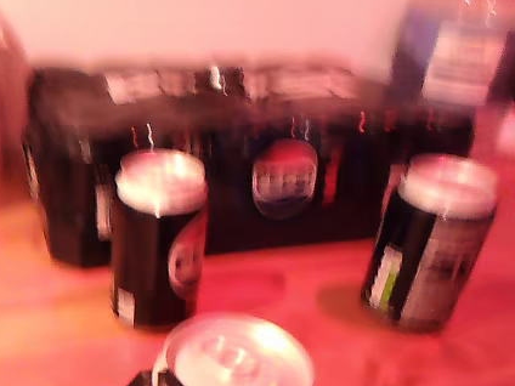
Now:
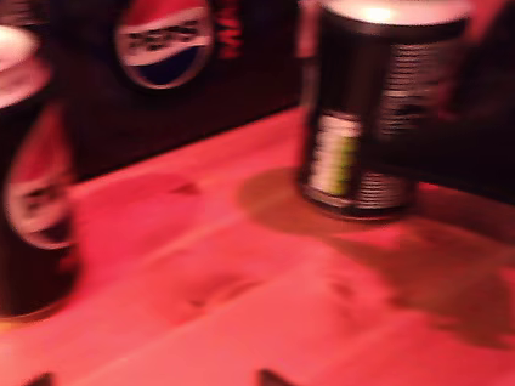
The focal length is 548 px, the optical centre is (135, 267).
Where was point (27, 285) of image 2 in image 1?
[161, 312]
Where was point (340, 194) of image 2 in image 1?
[389, 305]
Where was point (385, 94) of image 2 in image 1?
[426, 242]
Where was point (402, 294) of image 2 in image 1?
[419, 380]
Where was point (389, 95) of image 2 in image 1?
[428, 244]
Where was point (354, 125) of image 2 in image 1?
[403, 259]
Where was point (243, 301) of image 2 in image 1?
hidden
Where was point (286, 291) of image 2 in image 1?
[333, 360]
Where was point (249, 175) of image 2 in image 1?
[327, 279]
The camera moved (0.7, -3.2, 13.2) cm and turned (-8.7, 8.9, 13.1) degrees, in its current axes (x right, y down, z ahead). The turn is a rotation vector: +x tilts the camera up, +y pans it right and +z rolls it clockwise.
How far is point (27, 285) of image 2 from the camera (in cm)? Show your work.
Same point in image 1: (161, 312)
Lens distortion: small
With the camera's turn undone = (161, 312) rotated by (8.7, -8.9, -13.1) degrees = (76, 232)
Shift in y = 232 - 285 = -53 px
Pixels from centre = 232 - 267 = -35 px
Depth = (focal length * move down - pixels from centre * move ahead) / shift = (548 * (-3.2) - (-35) * 13.2) / (-53) = (-1753.6 - (-462)) / (-53) = -1291.6 / (-53) = 24.4 cm
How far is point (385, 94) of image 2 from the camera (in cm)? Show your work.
Same point in image 1: (426, 242)
Lens distortion: small
With the camera's turn undone = (426, 242) rotated by (8.7, -8.9, -13.1) degrees = (309, 108)
Shift in x = 309 - 385 = -76 px
Pixels from centre = 309 - 135 = 174 px
Depth = (focal length * move right - pixels from centre * move ahead) / shift = (548 * 0.7 - 174 * 13.2) / (-76) = (383.6 - 2296.8) / (-76) = -1913.2 / (-76) = 25.2 cm
